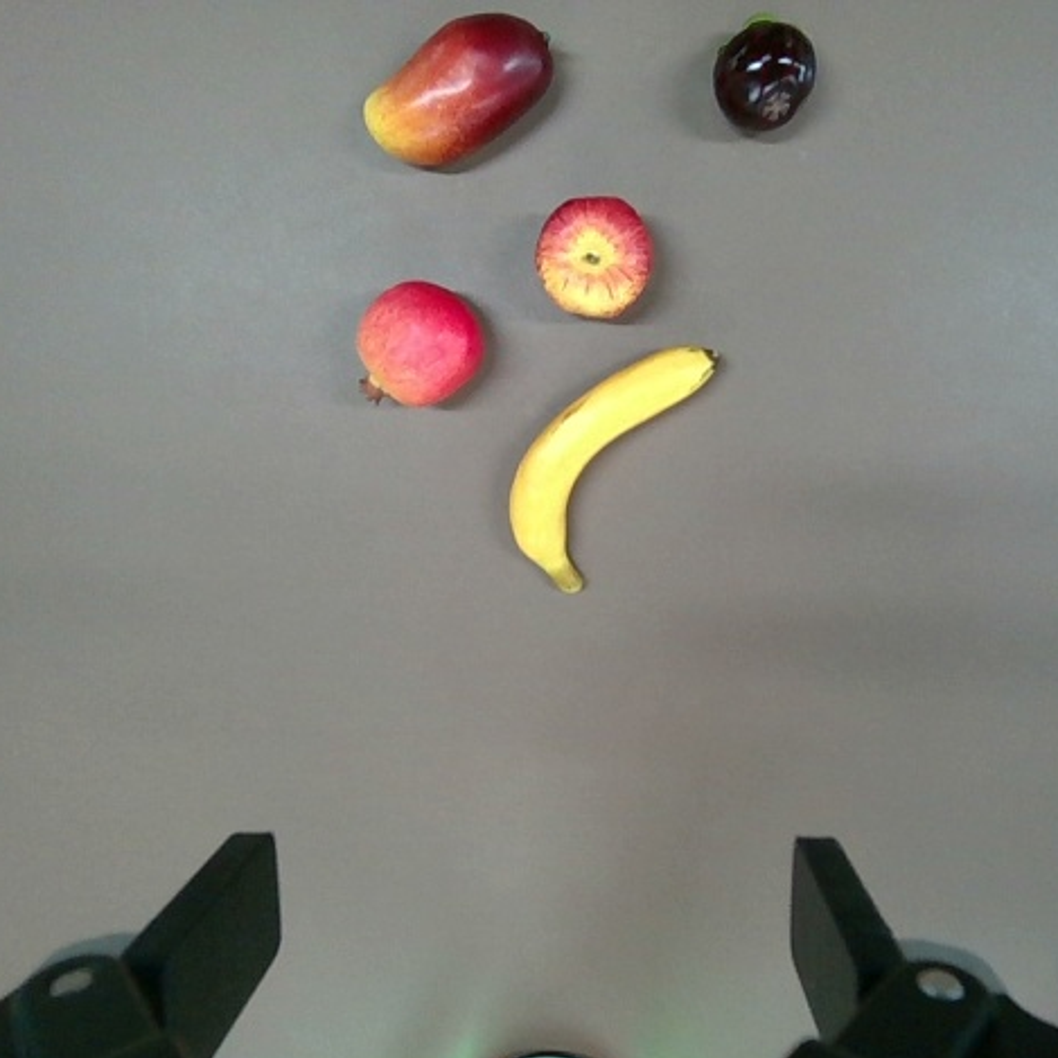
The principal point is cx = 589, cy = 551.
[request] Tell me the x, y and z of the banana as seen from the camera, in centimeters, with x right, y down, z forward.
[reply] (4.9, -11.3, 56.9)
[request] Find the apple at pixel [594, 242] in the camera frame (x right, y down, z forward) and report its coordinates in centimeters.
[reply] (0.3, -18.6, 52.6)
